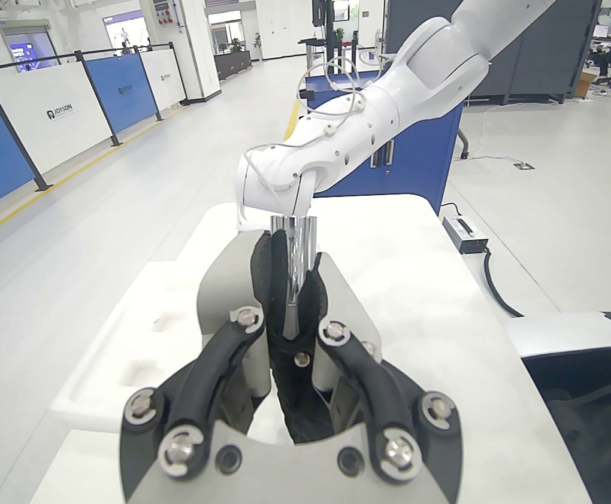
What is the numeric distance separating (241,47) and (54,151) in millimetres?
5037

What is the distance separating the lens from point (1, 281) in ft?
5.327

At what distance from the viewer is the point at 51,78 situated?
2877 millimetres

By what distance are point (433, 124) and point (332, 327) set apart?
4.457 ft

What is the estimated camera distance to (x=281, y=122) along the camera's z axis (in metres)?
3.990

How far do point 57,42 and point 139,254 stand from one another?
18.955 ft

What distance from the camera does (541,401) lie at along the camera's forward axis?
0.337m

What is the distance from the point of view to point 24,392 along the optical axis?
1.025 meters

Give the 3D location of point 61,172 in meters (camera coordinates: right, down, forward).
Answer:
(-2.951, -0.974, 3.226)

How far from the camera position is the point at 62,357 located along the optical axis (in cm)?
115.2

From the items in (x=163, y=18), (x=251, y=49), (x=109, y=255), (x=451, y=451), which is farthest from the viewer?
(x=251, y=49)

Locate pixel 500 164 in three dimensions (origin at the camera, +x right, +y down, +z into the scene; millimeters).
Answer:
(1656, -745, 2464)

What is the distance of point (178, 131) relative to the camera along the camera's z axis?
412.6 centimetres

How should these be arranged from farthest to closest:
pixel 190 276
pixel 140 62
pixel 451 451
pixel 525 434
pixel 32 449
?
pixel 140 62, pixel 32 449, pixel 190 276, pixel 525 434, pixel 451 451

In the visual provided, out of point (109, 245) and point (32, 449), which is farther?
point (109, 245)

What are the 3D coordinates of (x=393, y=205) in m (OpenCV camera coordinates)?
(0.228, -0.120, 0.753)

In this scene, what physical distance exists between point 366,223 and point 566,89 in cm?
518.9

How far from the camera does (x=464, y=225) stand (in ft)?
5.318

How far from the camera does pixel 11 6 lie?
3851 mm

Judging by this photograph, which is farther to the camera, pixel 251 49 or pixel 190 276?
pixel 251 49

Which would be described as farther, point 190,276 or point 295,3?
point 295,3

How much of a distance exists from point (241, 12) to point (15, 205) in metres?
6.109

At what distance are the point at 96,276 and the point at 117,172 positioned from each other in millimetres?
1937
